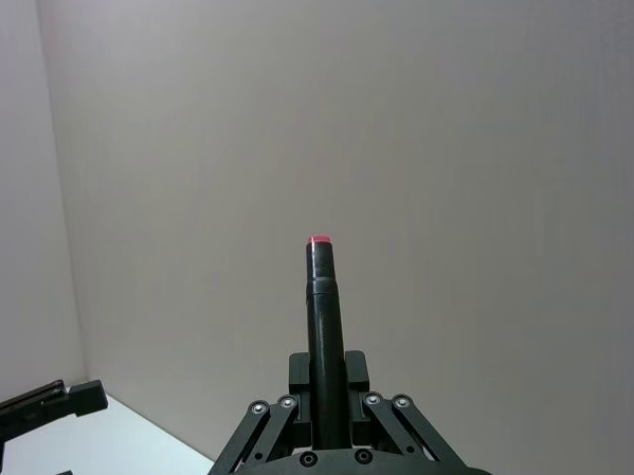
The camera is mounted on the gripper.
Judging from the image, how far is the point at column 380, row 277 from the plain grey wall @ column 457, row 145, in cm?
10.3 cm
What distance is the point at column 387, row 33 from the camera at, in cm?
26.4 cm
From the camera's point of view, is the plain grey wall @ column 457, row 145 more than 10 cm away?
yes
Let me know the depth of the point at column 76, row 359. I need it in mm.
725 mm
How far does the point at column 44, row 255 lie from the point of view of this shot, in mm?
682 mm
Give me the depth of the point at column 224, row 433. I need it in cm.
46.9 cm
